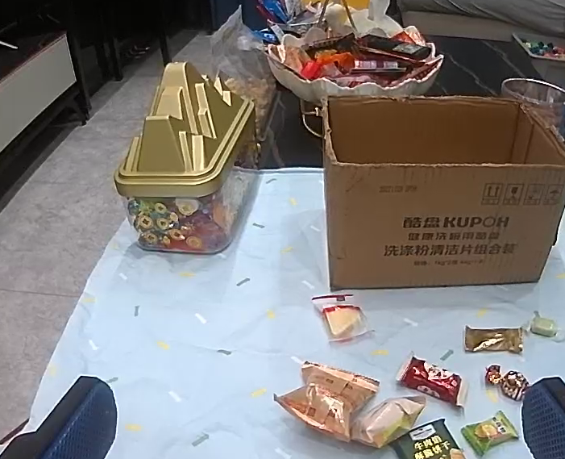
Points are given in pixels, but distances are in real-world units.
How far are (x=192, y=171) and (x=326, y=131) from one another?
149 millimetres

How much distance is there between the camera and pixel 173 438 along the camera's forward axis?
1.263 ft

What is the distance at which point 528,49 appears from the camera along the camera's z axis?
1.71m

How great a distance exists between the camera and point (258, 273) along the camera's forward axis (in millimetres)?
538

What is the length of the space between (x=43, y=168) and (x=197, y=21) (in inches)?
57.61

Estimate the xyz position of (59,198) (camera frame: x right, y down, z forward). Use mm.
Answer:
(-712, -99, 1468)

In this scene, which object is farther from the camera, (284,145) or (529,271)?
(284,145)

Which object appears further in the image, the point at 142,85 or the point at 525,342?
the point at 142,85

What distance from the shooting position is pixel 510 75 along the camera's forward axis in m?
0.98

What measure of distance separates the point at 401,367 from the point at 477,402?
7.7cm

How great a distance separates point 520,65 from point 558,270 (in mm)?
725

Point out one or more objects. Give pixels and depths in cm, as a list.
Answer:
- light blue cloth (195, 336): 47.2 cm
- open cardboard box (446, 197): 42.6 cm
- gold-lidded candy tub (189, 176): 50.9 cm
- orange packet (326, 398): 36.6 cm
- red packet (430, 380): 39.5 cm

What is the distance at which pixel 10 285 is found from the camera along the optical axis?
117.0 centimetres

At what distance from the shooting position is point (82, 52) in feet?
6.04

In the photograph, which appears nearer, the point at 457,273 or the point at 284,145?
the point at 457,273

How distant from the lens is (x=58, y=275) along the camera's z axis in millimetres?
1187

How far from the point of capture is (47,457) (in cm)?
7.7

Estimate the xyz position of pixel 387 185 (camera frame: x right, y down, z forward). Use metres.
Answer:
(0.090, -0.038, 0.421)
